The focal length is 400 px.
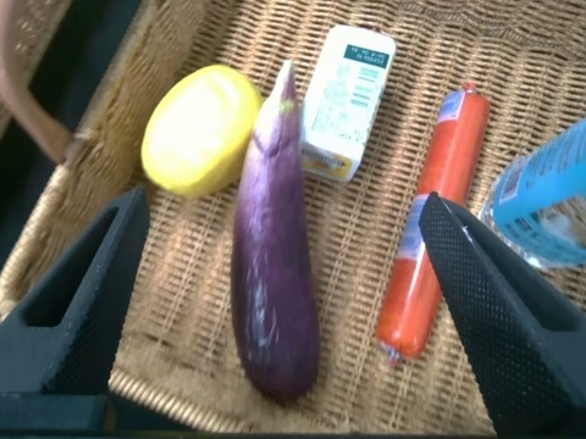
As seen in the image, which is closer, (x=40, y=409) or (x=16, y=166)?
(x=40, y=409)

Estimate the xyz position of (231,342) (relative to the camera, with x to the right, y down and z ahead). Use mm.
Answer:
(-38, 74, 236)

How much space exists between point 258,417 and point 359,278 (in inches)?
4.07

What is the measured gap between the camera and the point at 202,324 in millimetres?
238

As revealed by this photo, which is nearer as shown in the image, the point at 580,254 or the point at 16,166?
the point at 580,254

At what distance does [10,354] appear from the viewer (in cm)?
6.9

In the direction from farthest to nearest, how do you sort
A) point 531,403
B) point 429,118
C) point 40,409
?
1. point 429,118
2. point 531,403
3. point 40,409

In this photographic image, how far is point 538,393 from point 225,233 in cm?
19.7

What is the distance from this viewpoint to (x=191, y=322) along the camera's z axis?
23.8 centimetres

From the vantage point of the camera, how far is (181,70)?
27.5cm

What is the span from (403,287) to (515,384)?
141 millimetres

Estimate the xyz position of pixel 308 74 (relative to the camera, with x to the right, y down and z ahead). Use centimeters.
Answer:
(1.0, -10.1, 28.1)

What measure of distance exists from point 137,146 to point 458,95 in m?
0.21

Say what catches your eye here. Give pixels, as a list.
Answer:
- water bottle (581, 183)

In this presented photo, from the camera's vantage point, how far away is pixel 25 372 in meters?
0.07

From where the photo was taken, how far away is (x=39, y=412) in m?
0.06

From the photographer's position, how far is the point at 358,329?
244 millimetres

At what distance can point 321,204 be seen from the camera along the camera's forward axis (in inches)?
10.29
